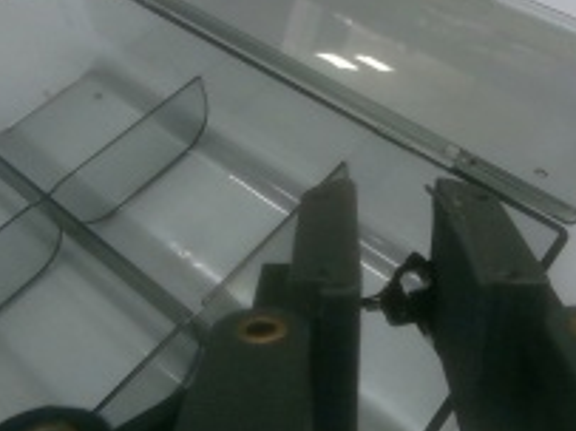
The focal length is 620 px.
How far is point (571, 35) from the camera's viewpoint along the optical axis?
0.232 meters

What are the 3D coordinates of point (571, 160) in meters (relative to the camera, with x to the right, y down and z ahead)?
(0.094, -0.018, 0.197)

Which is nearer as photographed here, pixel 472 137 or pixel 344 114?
pixel 344 114

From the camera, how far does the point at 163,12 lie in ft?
0.629

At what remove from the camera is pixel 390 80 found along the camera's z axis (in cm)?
22.6

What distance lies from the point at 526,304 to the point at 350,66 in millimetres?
174

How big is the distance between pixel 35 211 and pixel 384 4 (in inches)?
6.22

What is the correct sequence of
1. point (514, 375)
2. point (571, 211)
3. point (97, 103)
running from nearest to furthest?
point (514, 375) < point (571, 211) < point (97, 103)

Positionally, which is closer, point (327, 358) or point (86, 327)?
point (327, 358)

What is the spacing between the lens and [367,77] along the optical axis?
227 mm

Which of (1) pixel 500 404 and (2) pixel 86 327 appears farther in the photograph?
(2) pixel 86 327

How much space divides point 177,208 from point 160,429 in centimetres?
13.7

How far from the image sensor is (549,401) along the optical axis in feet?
0.218

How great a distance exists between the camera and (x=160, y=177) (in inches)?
8.17

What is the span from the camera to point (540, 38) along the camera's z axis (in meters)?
0.232

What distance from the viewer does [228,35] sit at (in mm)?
181

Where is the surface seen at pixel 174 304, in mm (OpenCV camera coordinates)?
(-28, 22, 157)

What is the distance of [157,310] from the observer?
180 mm

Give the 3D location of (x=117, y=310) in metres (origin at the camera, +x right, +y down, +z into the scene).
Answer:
(-0.048, 0.027, 0.181)

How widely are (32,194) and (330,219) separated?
12.0cm

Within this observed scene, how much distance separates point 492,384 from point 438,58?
0.590 ft

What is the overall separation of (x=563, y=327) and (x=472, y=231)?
0.064ft

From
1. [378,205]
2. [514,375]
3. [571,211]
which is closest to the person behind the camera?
[514,375]
